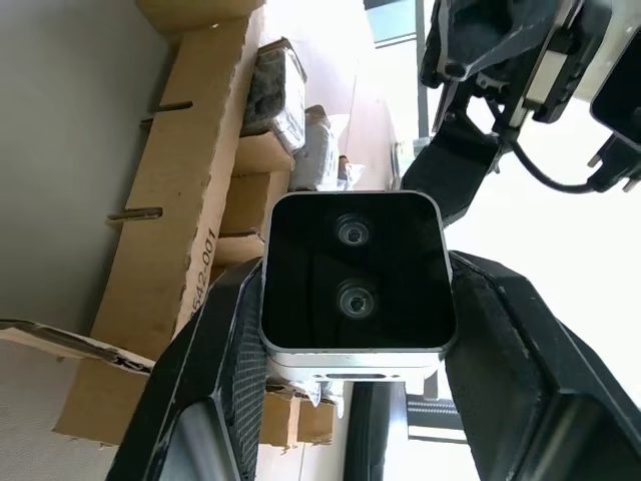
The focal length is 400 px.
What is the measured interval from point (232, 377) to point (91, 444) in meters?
0.10

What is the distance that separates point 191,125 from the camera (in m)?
0.15

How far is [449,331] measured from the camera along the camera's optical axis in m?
0.08

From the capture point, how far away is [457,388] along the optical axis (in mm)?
82

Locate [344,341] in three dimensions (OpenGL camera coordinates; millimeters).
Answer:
(6, -21, -81)

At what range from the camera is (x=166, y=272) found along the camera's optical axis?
12.6 centimetres

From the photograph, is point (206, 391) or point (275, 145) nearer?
point (206, 391)

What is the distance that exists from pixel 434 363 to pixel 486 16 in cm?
8.1

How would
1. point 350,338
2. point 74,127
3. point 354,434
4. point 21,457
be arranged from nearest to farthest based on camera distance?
1. point 350,338
2. point 21,457
3. point 74,127
4. point 354,434

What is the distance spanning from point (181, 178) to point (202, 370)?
9.7 cm

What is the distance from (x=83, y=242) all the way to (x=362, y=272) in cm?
9.7

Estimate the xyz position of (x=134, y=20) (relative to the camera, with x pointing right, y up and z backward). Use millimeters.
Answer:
(-74, 89, -160)

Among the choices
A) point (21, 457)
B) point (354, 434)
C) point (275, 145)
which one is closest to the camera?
point (21, 457)

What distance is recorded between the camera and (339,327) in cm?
8.2

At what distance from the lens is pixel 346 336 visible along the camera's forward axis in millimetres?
81

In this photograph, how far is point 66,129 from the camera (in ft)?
0.42

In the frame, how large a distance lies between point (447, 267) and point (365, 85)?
0.50m

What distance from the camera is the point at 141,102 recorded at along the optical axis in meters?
0.16

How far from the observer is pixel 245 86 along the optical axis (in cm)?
17.0

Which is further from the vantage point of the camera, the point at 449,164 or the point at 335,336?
the point at 449,164

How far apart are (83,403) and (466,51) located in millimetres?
138

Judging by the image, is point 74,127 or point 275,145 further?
point 275,145

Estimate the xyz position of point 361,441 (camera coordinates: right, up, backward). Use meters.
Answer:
(0.040, -0.183, -0.355)
